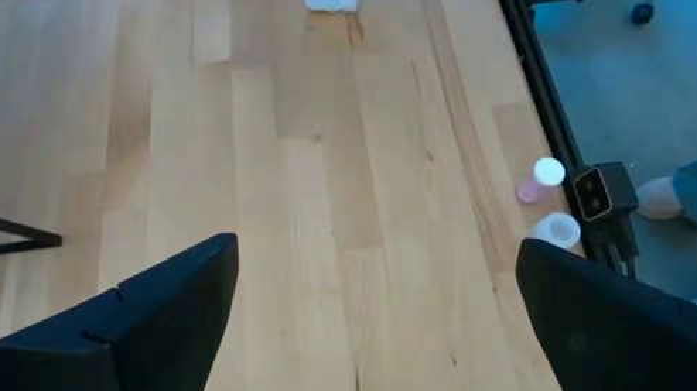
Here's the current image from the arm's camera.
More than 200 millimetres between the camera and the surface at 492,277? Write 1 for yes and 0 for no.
1
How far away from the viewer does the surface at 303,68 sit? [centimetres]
The camera is 52.5 centimetres from the surface at 303,68.
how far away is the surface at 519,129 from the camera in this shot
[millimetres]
It's roughly 493 millimetres from the lens.
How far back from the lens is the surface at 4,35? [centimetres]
The camera is 55.1 centimetres from the surface at 4,35.
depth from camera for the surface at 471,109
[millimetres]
Its depth is about 502 millimetres.
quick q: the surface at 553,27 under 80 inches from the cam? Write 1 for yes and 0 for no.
1
